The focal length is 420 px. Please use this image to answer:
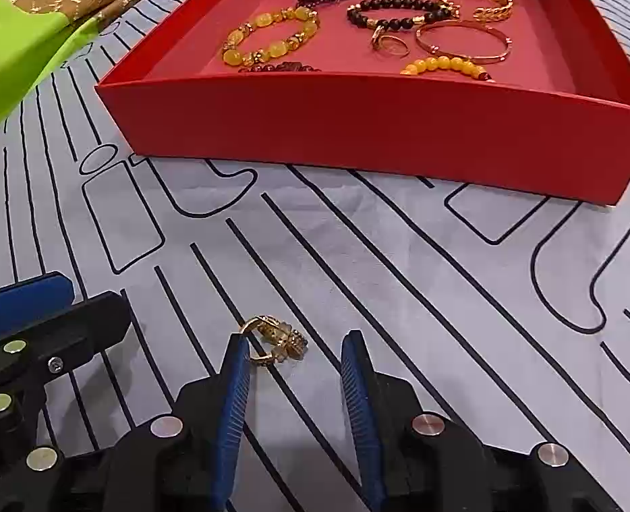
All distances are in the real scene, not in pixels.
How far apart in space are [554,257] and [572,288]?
0.014m

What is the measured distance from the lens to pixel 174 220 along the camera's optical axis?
0.582ft

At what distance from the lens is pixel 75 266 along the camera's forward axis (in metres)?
0.173

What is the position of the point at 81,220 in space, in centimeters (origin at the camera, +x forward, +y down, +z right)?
(18.9, -1.7, -11.9)

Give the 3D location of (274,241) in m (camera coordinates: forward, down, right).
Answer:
(0.163, -0.006, -0.016)

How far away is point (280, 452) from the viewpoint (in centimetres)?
11.9

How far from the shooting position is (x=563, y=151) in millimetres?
128

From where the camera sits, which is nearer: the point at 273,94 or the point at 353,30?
the point at 273,94

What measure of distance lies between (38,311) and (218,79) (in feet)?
0.378

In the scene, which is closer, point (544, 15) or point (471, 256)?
point (471, 256)

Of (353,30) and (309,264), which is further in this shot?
(353,30)

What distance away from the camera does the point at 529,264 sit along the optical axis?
0.138m

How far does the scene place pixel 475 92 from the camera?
121mm

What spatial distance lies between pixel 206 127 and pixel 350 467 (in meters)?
0.145

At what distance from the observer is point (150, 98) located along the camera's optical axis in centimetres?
16.2

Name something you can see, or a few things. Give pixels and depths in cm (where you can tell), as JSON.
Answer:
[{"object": "red tray", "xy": [359, 127], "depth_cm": 15.0}, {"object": "dark bead bracelet", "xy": [396, 11]}, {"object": "yellow bead bracelet", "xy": [268, 36]}]

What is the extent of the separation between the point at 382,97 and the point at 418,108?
0.013 metres

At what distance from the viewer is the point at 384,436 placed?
7.8 centimetres
